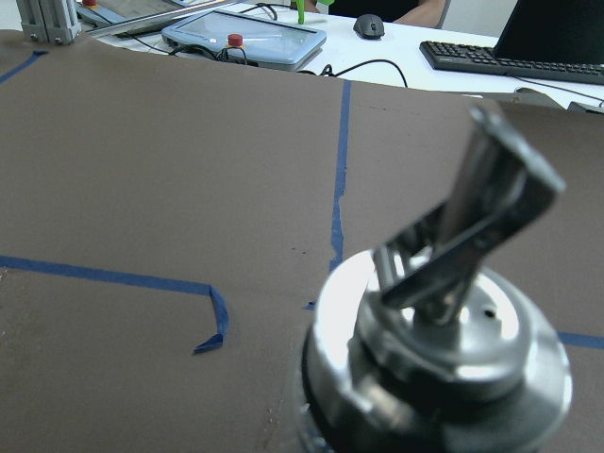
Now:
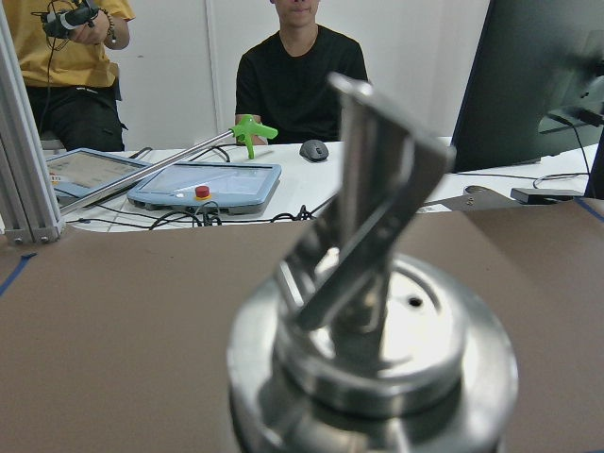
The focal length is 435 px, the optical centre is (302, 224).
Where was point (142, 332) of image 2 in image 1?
[122, 134]
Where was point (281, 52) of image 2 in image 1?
out of view
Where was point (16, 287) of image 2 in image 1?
[21, 75]
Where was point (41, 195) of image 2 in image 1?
out of view
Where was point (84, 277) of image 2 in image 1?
[85, 80]
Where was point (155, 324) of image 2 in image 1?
[136, 130]
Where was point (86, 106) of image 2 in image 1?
out of view
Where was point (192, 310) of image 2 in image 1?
[177, 126]
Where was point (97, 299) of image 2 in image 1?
[91, 99]
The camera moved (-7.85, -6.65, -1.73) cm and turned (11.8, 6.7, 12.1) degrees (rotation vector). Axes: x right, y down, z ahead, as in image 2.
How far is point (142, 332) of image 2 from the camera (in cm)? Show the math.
Same point in image 1: (122, 134)
Lens distortion: small
Without the rotation = (122, 134) rotated by (-11.8, -6.7, -12.1) degrees = (56, 269)
Parallax in x = 56 − 142 = -86 px
Pixels from centre = 56 − 302 = -246 px
Depth = (focal length × move right − pixels from centre × move ahead) ÷ parallax = (435 × (-7.85) − (-246) × (-1.73)) ÷ (-86) = (-3414.75 − 425.58) ÷ (-86) = -3840.33 ÷ (-86) = 44.7 cm
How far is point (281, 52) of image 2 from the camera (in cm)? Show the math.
Same point in image 1: out of view, so can't triangulate
Depth by eye ≈ 129.0 cm
